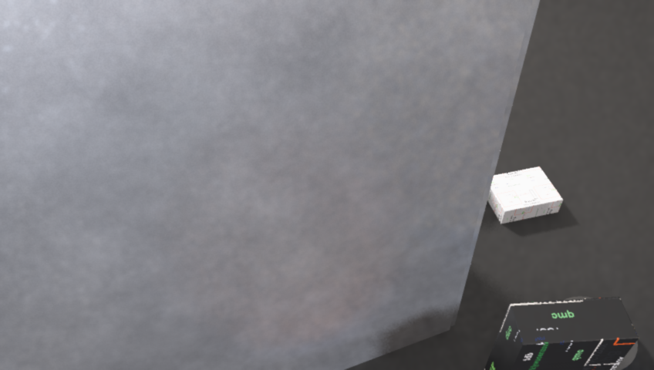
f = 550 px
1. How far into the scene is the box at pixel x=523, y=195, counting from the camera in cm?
approximately 79.2 cm
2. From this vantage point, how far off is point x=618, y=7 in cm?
approximately 119.3 cm
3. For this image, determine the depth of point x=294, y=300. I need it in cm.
approximately 50.9 cm
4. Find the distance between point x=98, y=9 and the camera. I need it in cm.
approximately 26.8 cm
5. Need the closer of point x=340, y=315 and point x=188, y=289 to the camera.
point x=188, y=289
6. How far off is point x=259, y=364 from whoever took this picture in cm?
approximately 56.9 cm
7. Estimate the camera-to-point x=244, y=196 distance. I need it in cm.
approximately 39.3 cm
